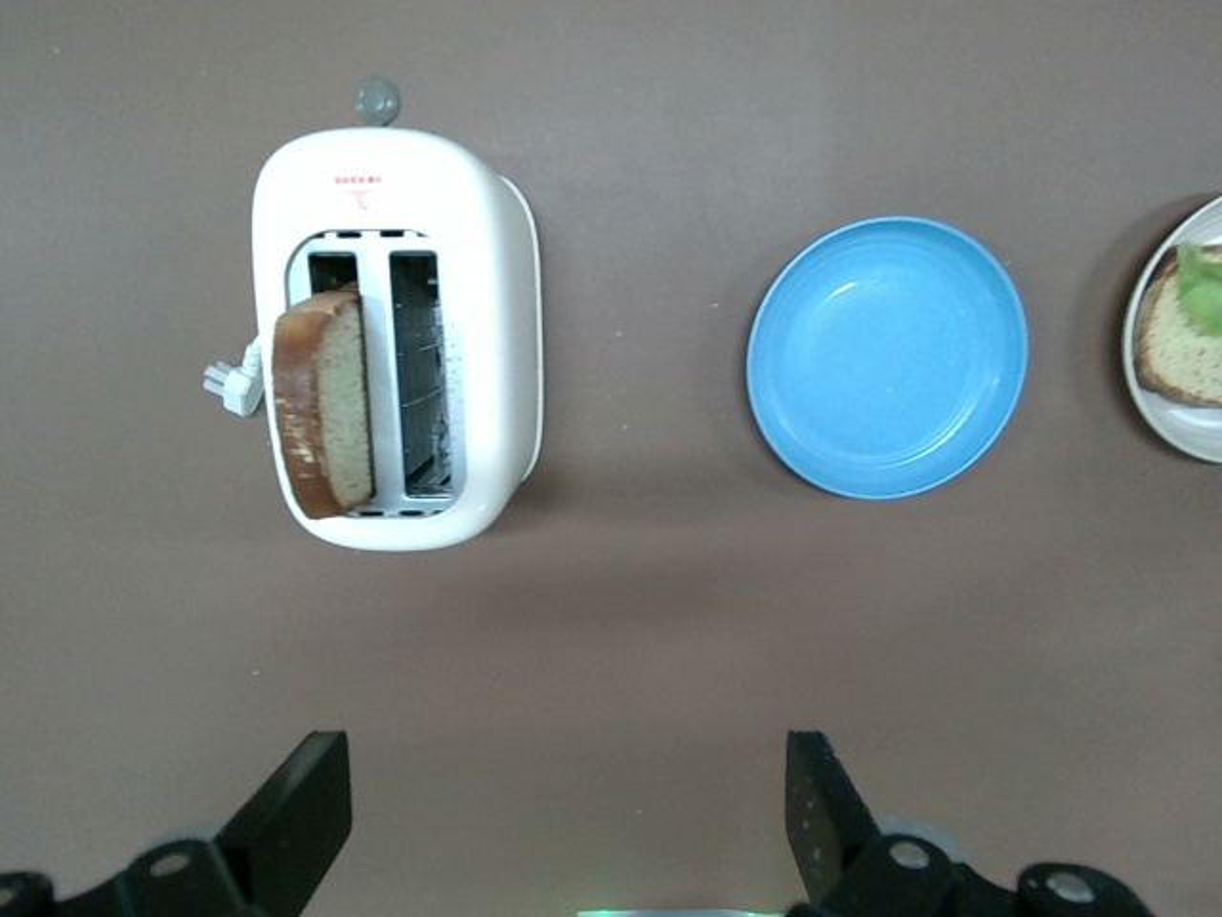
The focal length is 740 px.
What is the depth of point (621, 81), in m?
0.504
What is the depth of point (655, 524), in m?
0.573
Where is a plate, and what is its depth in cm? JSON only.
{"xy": [888, 335], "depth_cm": 53.4}
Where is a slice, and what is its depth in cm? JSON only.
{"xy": [319, 342], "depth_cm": 32.7}
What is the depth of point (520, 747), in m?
0.615
